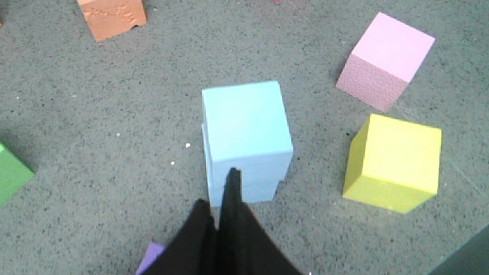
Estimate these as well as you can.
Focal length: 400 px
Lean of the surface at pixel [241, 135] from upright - 89°
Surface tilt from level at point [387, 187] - 89°
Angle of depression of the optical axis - 64°
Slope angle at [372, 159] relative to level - 1°
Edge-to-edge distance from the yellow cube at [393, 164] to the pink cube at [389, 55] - 4.1 cm
